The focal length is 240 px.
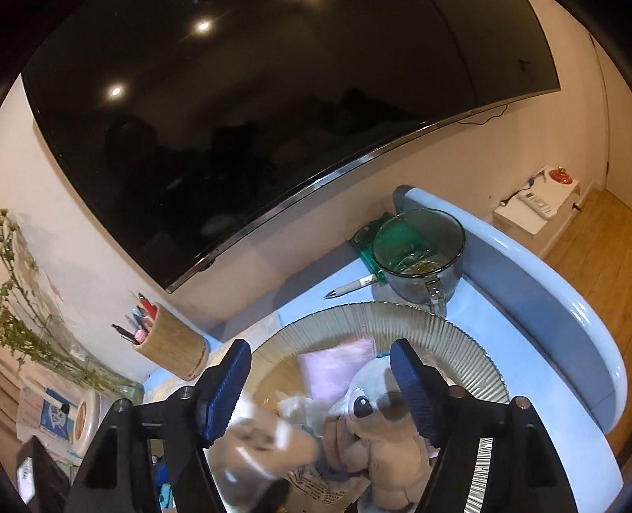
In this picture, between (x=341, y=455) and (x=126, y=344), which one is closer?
(x=341, y=455)

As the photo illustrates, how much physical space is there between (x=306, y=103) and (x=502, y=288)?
0.937 feet

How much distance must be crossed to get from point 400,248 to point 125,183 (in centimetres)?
34.0

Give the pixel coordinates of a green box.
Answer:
[369,246]

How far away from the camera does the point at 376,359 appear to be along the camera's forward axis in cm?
18.0

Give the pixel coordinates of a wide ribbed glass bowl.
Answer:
(466,347)

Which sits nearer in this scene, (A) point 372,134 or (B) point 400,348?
(B) point 400,348

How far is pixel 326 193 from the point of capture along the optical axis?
36.7 cm

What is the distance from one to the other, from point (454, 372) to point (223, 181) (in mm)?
281

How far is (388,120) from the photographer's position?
225mm

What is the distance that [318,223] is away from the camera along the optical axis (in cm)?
39.4

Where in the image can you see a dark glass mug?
[420, 252]

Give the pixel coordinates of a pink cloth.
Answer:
(336, 367)

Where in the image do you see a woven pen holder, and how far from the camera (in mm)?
[173, 343], 339 mm

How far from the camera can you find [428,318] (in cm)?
20.6

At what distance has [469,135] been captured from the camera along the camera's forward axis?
1.215 ft

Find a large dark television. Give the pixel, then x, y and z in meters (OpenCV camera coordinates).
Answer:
[276,130], at (-0.040, -0.144, 0.203)

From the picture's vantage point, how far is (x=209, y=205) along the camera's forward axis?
224 mm

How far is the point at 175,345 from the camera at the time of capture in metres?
0.34

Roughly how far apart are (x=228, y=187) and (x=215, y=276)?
7.96 inches

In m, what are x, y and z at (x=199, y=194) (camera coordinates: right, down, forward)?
(-0.119, -0.084, 0.214)

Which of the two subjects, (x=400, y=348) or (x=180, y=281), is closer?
(x=400, y=348)

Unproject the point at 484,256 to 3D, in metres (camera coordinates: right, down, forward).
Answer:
(0.185, -0.024, 0.224)
